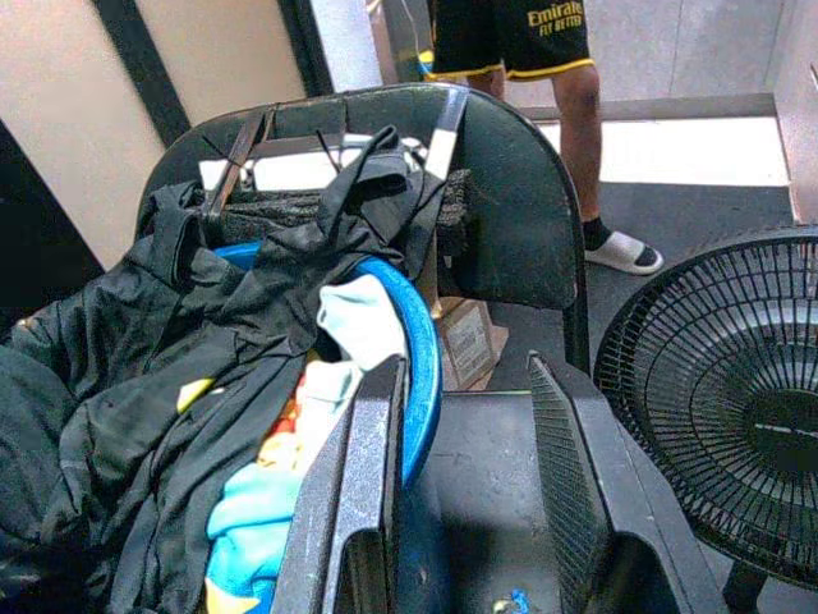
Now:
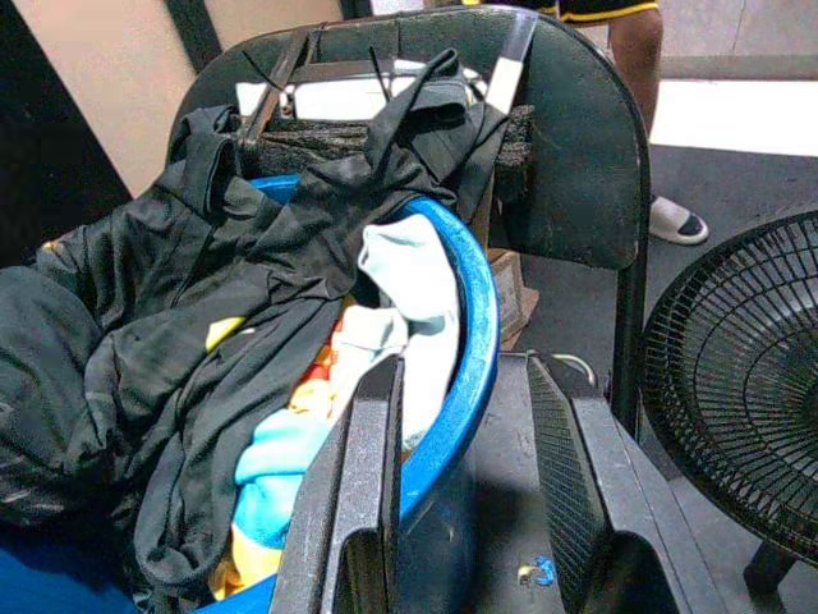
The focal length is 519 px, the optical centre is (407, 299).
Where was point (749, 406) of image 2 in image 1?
[696, 426]
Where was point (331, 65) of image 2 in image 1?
[286, 141]
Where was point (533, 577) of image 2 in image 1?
[509, 611]
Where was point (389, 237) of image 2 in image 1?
[343, 296]
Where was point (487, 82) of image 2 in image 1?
[427, 150]
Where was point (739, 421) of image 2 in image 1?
[689, 442]
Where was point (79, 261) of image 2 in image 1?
[53, 335]
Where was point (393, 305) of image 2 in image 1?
[350, 358]
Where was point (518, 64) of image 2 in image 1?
[452, 134]
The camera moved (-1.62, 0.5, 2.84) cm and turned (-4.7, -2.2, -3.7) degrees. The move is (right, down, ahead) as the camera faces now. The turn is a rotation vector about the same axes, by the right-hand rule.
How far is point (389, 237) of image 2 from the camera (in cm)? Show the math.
In image 1: (343, 296)
Lens distortion: small
With the camera's turn undone = (343, 296) rotated by (4.7, 2.2, 3.7) degrees = (365, 250)
Disparity in x = 365 - 389 = -24 px
Pixels from centre = 365 - 407 = -42 px
Depth = (focal length * move right - pixels from centre * move ahead) / disparity = (519 * (-1.62) - (-42) * 2.84) / (-24) = (-840.78 - (-119.28)) / (-24) = -721.5 / (-24) = 30.1 cm
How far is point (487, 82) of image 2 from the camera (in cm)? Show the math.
In image 1: (427, 150)
Lens distortion: small
With the camera's turn undone = (427, 150) rotated by (4.7, 2.2, 3.7) degrees = (459, 105)
Disparity in x = 459 - 487 = -28 px
Pixels from centre = 459 - 407 = 52 px
Depth = (focal length * move right - pixels from centre * move ahead) / disparity = (519 * (-1.62) - 52 * 2.84) / (-28) = (-840.78 - 147.68) / (-28) = -988.46 / (-28) = 35.3 cm
